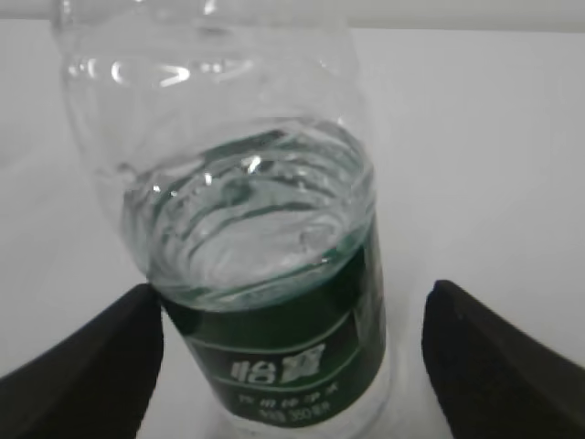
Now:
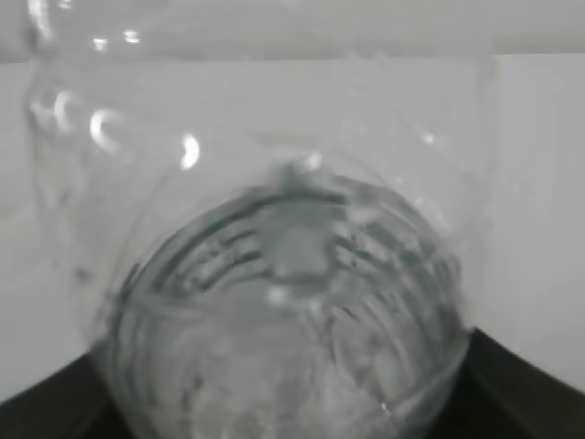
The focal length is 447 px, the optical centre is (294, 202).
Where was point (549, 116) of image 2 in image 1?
[504, 85]
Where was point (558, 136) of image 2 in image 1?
[510, 102]
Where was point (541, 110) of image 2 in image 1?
[498, 79]
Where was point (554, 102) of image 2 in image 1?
[509, 73]
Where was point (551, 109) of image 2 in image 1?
[507, 79]
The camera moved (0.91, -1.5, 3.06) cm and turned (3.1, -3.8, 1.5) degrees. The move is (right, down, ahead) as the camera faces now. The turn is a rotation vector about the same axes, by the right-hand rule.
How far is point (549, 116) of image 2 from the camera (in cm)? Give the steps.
Same point in image 1: (504, 85)
Lens distortion: small
With the camera's turn undone = (504, 85) rotated by (-3.1, 3.8, -1.5) degrees = (535, 101)
Disparity in y = 101 - 116 = -15 px
Pixels from centre = 101 - 202 = -101 px
Depth = (focal length * move down - pixels from centre * move ahead) / disparity = (447 * (-1.5) - (-101) * 3.06) / (-15) = (-670.5 - (-309.06)) / (-15) = -361.44 / (-15) = 24.1 cm
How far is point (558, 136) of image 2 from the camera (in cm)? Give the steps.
Same point in image 1: (510, 102)
Lens distortion: small
With the camera's turn undone = (510, 102) rotated by (-3.1, 3.8, -1.5) degrees = (543, 118)
Disparity in y = 118 - 136 = -18 px
Pixels from centre = 118 - 202 = -84 px
Depth = (focal length * move down - pixels from centre * move ahead) / disparity = (447 * (-1.5) - (-84) * 3.06) / (-18) = (-670.5 - (-257.04)) / (-18) = -413.46 / (-18) = 23.0 cm
